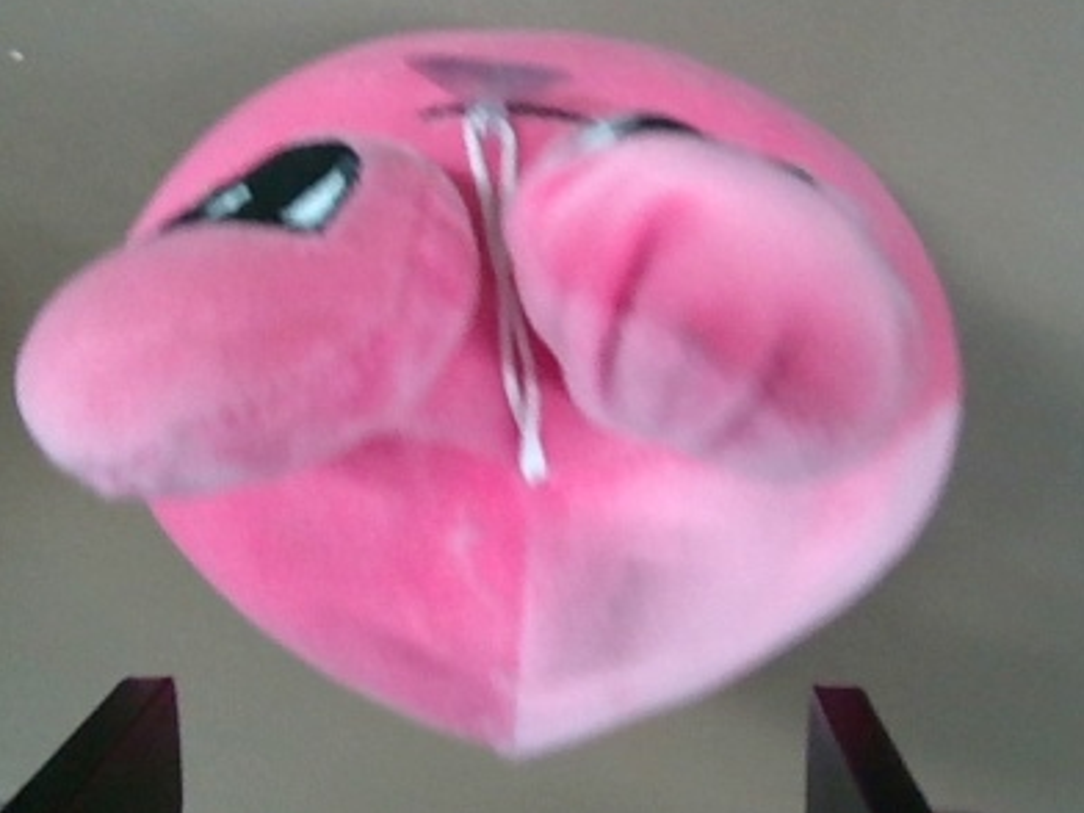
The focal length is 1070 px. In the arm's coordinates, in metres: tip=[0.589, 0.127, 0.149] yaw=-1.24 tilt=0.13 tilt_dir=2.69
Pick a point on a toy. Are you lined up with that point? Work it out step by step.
Toy: at (518, 358)
Where the gripper would land: (517, 669)
Error right in the picture ~ 0.004 m
Error up in the picture ~ 0.057 m
Picture right, in the arm's axes = (cos(yaw), sin(yaw)) = (cos(-1.24), sin(-1.24)) = (0.325, -0.946)
Picture up, in the arm's axes = (-sin(yaw), cos(yaw)) = (0.946, 0.325)
Move = error right * picture right + error up * picture up = 0.004 * (0.325, -0.946) + 0.057 * (0.946, 0.325) = (0.055, 0.015) m
Target = tip + move = (0.589, 0.127) + (0.055, 0.015) = (0.644, 0.142) m
Distance to move = sqrt(0.055**2 + 0.015**2) = 0.057 m
Lined up (within 0.02 m)? 0.057 >= 0.02, so no
